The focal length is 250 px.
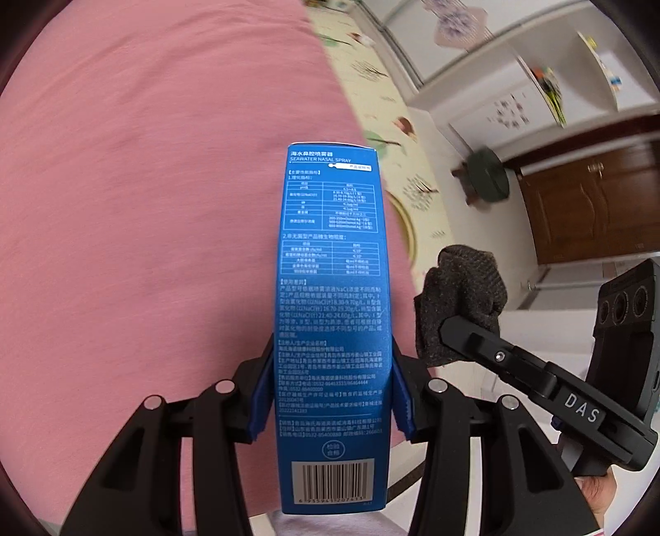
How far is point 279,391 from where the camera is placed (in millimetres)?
81

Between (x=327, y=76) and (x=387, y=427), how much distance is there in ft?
1.341

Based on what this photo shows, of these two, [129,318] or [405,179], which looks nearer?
[129,318]

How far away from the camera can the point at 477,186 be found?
115.8 centimetres

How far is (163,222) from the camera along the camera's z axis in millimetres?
183

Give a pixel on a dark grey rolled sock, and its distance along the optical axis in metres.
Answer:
(461, 297), 0.123 metres

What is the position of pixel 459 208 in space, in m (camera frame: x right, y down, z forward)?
(0.712, -0.380, 1.256)

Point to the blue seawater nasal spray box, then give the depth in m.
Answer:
(332, 313), 0.089 m

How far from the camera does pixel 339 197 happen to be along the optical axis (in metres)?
0.099

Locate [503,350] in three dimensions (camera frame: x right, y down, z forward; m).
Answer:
(0.078, 0.034, 0.094)

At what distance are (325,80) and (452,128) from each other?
4.289ft

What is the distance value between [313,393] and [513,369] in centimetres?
8.4

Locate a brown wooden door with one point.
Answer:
(594, 205)

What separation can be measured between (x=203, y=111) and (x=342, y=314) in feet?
0.857

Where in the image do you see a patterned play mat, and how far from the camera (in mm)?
(380,90), 1056 mm

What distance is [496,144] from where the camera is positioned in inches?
43.99

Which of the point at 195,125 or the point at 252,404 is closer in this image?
the point at 252,404

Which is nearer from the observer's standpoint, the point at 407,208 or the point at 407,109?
the point at 407,208

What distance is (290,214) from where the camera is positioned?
3.76 inches

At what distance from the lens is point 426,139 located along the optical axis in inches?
46.71

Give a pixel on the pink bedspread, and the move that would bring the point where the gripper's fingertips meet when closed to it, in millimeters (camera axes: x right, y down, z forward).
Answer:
(144,205), offset (-166, -98, 44)

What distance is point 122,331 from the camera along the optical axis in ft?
0.517
